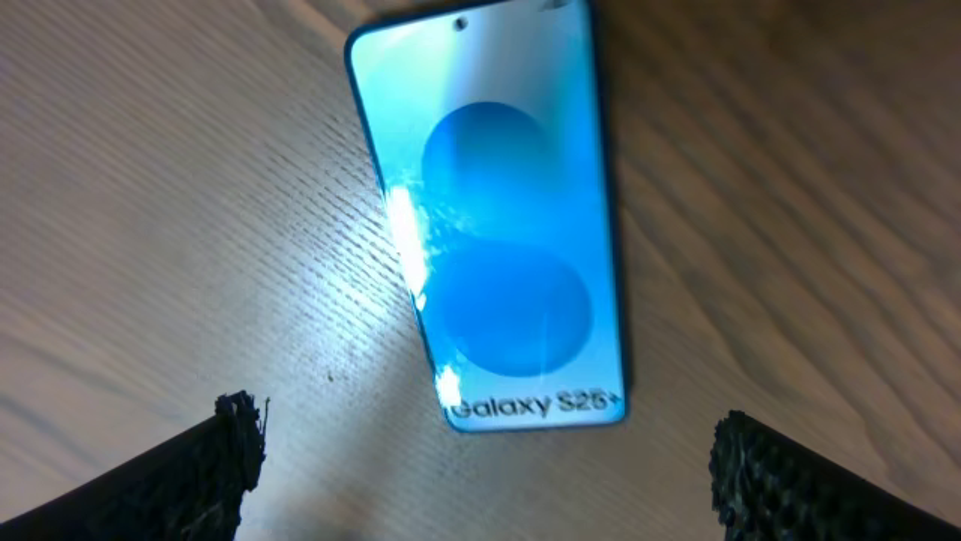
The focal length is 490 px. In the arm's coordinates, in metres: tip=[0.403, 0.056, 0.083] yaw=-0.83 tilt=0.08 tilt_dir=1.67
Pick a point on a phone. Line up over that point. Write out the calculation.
Phone: pixel (475, 75)
Spot straight below the gripper: (497, 270)
Error right in the image ≈ -0.008 m
Error up in the image ≈ 0.065 m
Image right, in the arm's axes = (cos(yaw), sin(yaw)) = (cos(-0.83), sin(-0.83)) = (0.675, -0.738)
Image up, in the arm's axes = (-sin(yaw), cos(yaw)) = (0.738, 0.675)
Move = error right × image right + error up × image up = -0.008 × (0.675, -0.738) + 0.065 × (0.738, 0.675) = (0.043, 0.050) m
New position = tip + move = (0.403, 0.056) + (0.043, 0.050) = (0.446, 0.106) m
Distance to move = √(0.043² + 0.050²) = 0.066 m
Lined up already (within 0.02 m)? 0.066 ≥ 0.02, so no
